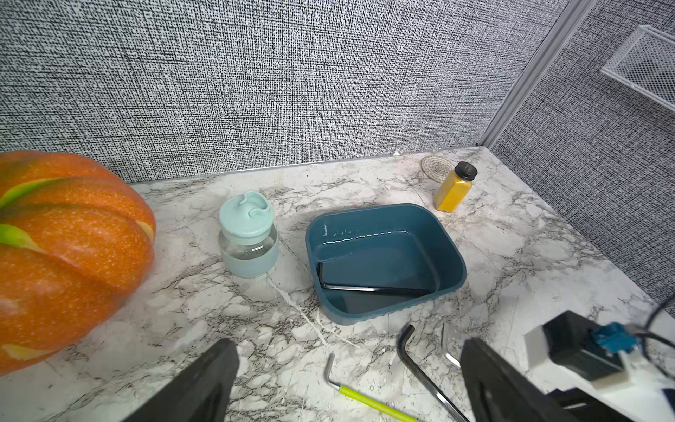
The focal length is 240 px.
The spot at pixel (602, 351) lies at roughly 16 cm from the camera.
Measured in 3D, the distance from the spot at pixel (79, 13) to the spot at pixel (589, 390) is 62 cm.
The z-distance from the camera to the spot at pixel (79, 13) is 29 cm.
Along the optical axis, the spot at pixel (589, 390) is offset behind the spot at pixel (482, 350) by 8 cm.
Between the spot at pixel (314, 355) and the spot at pixel (193, 44), the distance is 45 cm.
